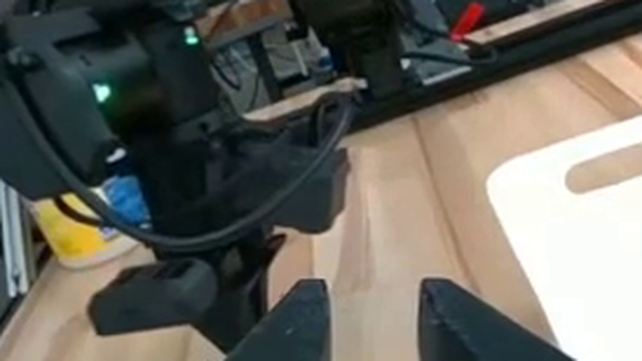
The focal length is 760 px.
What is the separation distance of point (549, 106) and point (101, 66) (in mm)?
421

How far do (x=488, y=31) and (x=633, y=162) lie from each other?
45.1 centimetres

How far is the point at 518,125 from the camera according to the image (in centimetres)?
62.5

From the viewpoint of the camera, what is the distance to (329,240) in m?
0.567

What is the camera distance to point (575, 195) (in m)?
0.390

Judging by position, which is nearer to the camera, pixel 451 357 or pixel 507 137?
pixel 451 357

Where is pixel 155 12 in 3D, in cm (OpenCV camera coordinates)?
(-7.5, -7.6, 34.6)

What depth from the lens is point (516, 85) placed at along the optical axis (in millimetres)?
707

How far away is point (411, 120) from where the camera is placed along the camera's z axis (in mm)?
725

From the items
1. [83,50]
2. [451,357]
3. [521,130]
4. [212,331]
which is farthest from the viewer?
[521,130]

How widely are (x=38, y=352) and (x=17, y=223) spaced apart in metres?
0.173

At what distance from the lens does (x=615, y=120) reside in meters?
0.571

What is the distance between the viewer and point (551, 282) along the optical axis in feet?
1.257

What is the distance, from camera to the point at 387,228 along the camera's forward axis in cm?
54.9

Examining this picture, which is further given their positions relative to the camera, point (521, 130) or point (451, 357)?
point (521, 130)

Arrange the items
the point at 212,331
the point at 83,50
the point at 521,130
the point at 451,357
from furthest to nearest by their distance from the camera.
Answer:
the point at 521,130 > the point at 212,331 > the point at 83,50 > the point at 451,357

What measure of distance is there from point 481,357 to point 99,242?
0.624 m

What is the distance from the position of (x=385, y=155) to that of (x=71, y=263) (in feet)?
0.972

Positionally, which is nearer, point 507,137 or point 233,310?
point 233,310

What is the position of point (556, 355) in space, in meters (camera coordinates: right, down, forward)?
(0.025, 0.018, 0.079)

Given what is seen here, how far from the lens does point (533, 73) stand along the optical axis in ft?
2.349

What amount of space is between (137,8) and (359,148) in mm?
386

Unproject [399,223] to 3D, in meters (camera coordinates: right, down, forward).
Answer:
(0.056, 0.031, 0.550)
